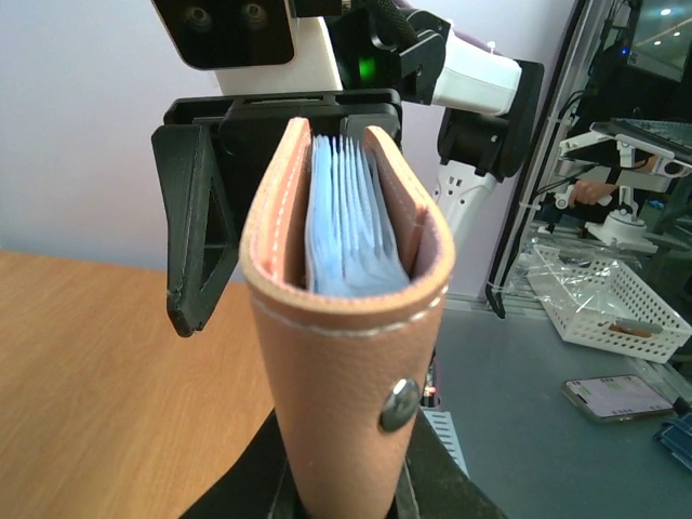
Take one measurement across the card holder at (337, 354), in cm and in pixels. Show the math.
True size ≈ 2.0 cm
Opposite edges: (252, 301), (434, 344)
Size in pixels = √((434 - 252)² + (344 - 301)²) = 187 px
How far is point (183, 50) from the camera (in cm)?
15.0
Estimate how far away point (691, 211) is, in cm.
131.0
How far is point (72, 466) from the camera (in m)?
0.44
